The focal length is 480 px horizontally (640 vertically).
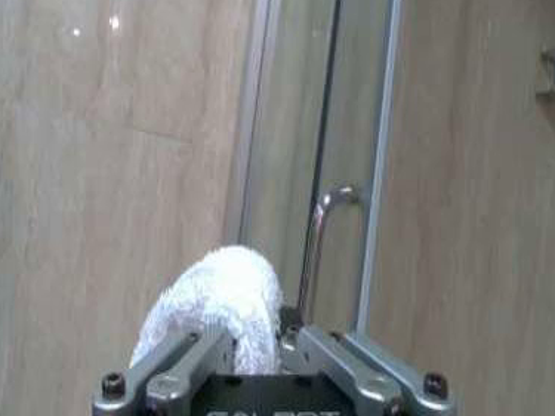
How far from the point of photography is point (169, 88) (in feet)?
2.840

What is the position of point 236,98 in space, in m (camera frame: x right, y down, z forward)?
(-0.080, -0.157, 0.899)

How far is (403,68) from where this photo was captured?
98.5cm

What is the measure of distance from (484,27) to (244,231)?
0.620 metres

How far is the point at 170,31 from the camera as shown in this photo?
0.861m

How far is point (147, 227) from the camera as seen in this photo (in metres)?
0.862

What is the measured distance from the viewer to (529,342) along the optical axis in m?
1.095

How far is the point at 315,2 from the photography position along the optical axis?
3.000 feet

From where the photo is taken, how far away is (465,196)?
1.051 meters

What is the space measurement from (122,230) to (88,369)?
192 millimetres

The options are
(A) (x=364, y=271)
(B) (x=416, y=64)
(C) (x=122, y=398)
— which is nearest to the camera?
(C) (x=122, y=398)

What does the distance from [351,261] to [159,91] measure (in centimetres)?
50.3

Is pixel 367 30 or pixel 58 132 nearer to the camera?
pixel 367 30

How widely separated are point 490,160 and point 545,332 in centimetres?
30.5

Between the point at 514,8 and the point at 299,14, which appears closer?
the point at 299,14

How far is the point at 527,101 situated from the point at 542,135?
0.066m

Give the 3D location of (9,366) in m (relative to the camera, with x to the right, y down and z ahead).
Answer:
(-0.463, 0.206, 0.801)

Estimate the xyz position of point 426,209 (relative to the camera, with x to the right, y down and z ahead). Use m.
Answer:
(0.307, 0.000, 1.027)

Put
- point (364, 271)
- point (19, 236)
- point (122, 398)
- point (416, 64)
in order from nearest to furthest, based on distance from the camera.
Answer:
point (122, 398)
point (364, 271)
point (19, 236)
point (416, 64)

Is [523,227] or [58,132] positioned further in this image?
[523,227]

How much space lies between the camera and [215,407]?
130 mm

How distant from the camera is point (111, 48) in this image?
2.735 ft

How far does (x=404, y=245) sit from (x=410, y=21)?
0.342 m
